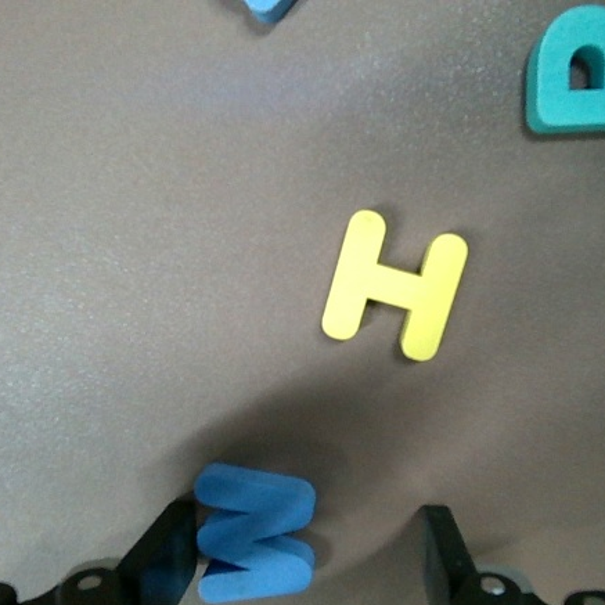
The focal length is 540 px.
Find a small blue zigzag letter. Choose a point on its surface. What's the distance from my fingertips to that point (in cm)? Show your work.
Where the fingertips would meet: at (308, 541), depth ≈ 16.4 cm
Small blue zigzag letter: at (262, 506), depth ≈ 14.2 cm
Ahead = object depth - fingertip depth = 14.2 - 16.4 = -2.2 cm
Right of the fingertips ≈ -1.1 cm
Down from the fingertips ≈ -1.8 cm
Total distance = sqrt(ahead^2 + right^2 + down^2) = sqrt((-2.2)^2 + (-1.1)^2 + (-1.8)^2) = 3.0 cm
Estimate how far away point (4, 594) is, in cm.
10.6
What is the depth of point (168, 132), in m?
0.13
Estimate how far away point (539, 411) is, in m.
0.14
